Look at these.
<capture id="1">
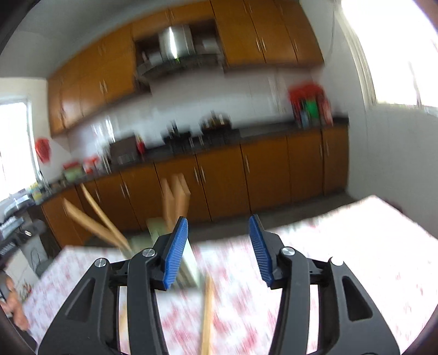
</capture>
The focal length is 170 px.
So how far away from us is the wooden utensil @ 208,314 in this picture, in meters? The wooden utensil @ 208,314 sits 0.24 metres from the camera.
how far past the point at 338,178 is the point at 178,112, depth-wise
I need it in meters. Compared with the point at 338,178, the point at 178,112 is farther from the lens by 0.35 metres.
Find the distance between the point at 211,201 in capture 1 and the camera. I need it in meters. The distance between the lens and the point at 211,201 in capture 1 is 1.52 metres.
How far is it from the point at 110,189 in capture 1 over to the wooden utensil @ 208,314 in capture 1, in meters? In the real scene, the point at 110,189 in capture 1 and the wooden utensil @ 208,314 in capture 1 are separated by 1.64 metres, point to point.
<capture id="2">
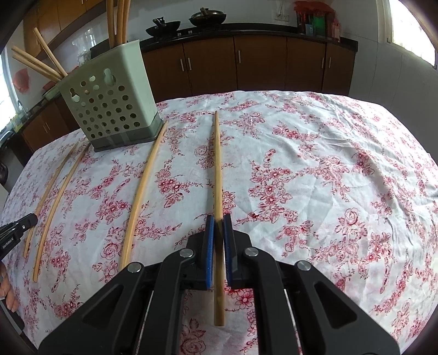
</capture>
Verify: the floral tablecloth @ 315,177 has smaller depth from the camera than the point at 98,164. yes
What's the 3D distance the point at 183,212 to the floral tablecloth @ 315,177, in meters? As the crow flies, the point at 183,212 to the floral tablecloth @ 315,177 is 0.13 metres.
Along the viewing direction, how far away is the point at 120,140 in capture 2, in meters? The point at 120,140 in capture 2 lies at roughly 0.22 metres from the camera.
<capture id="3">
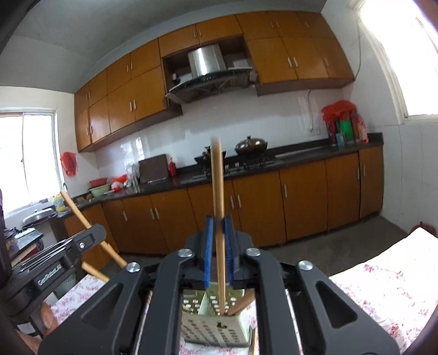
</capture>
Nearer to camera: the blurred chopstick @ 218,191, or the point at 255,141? Between the blurred chopstick @ 218,191 and the point at 255,141, the lens is nearest to the blurred chopstick @ 218,191.
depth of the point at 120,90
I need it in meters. In camera coordinates, the point at 120,90 has a depth of 1.54 metres.
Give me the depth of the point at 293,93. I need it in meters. Seen from the camera, the point at 293,93 lies at a depth of 1.64 metres.
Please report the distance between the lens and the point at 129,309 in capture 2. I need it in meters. The point at 129,309 in capture 2 lies at roughly 0.04 metres from the camera.
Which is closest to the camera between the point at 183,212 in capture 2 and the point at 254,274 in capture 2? Looking at the point at 183,212 in capture 2 and the point at 254,274 in capture 2, the camera sits closer to the point at 254,274 in capture 2.
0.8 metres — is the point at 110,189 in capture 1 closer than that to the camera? no
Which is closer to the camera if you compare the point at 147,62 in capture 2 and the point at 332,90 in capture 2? When the point at 147,62 in capture 2 and the point at 332,90 in capture 2 are compared by distance to the camera, the closer is the point at 147,62 in capture 2.
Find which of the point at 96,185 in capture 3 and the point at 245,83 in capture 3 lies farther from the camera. Of the two, the point at 96,185 in capture 3 and the point at 245,83 in capture 3, the farther is the point at 96,185 in capture 3.
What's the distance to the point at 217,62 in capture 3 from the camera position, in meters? The z-distance from the camera to the point at 217,62 in capture 3 is 1.42 metres.
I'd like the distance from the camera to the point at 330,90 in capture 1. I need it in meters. In camera coordinates, the point at 330,90 in capture 1 has a depth of 1.40 metres.
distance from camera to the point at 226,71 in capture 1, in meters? The depth of the point at 226,71 in capture 1 is 1.55 metres.
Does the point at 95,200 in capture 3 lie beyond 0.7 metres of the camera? yes
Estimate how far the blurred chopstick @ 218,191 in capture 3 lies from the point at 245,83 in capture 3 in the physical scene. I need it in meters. As the crow flies, the point at 245,83 in capture 3 to the blurred chopstick @ 218,191 in capture 3 is 1.82 metres.
